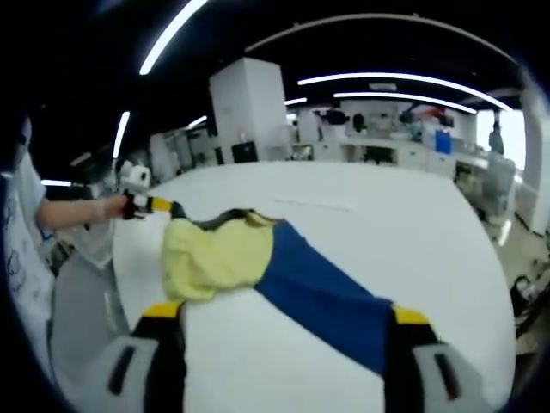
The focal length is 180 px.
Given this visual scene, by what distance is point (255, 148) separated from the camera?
2.725 m

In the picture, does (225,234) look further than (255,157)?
No

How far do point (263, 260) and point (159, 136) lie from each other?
636.4cm

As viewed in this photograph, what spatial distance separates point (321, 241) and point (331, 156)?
217.1 centimetres

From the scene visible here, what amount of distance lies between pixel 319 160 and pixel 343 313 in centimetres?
239.3

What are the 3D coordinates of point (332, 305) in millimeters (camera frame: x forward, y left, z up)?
(240, -73, -122)

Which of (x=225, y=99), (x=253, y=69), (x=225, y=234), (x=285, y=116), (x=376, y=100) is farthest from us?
(x=376, y=100)

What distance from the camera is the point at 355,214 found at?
461 millimetres

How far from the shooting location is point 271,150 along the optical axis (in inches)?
117.05

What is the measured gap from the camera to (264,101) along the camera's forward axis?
259.2 cm

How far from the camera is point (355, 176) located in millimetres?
756

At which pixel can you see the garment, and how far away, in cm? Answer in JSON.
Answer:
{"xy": [249, 258], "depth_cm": 35.8}

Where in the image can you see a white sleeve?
[33, 188]

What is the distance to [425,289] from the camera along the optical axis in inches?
8.43

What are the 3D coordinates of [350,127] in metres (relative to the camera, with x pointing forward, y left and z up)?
(4.583, -2.009, 2.831)

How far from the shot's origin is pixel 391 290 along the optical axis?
23.7 cm

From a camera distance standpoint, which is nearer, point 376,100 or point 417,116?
point 417,116

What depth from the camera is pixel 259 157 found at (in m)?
2.808

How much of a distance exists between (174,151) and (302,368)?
21.534ft
